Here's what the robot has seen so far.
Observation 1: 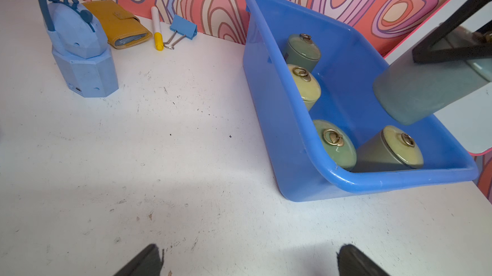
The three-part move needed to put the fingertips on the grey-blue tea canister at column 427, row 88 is 21 cm right, 5 cm up and 17 cm forward.
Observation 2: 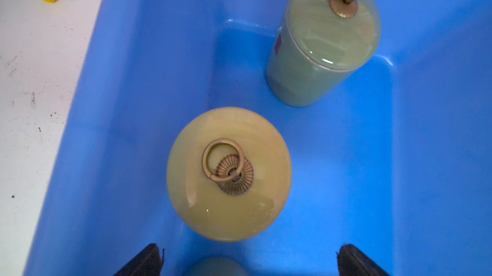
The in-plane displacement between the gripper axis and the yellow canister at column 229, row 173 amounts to 1 cm left and 3 cm up.
